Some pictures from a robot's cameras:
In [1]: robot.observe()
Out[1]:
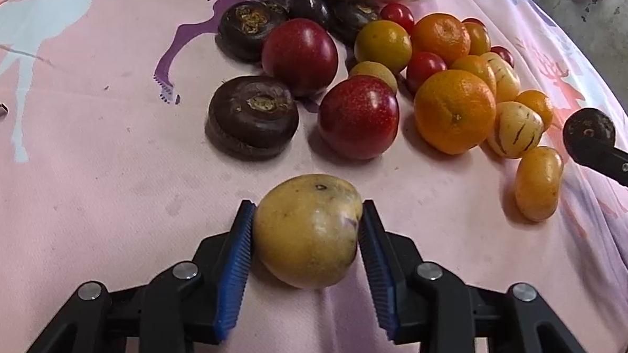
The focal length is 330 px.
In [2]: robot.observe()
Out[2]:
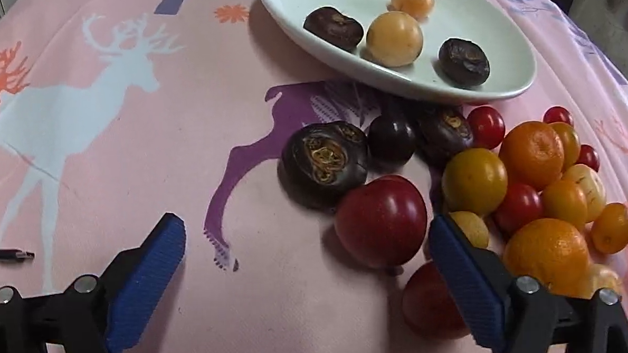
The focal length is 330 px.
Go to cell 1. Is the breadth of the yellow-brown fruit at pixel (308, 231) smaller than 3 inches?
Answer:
Yes.
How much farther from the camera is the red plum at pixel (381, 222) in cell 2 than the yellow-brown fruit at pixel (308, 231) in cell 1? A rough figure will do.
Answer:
1 inch.
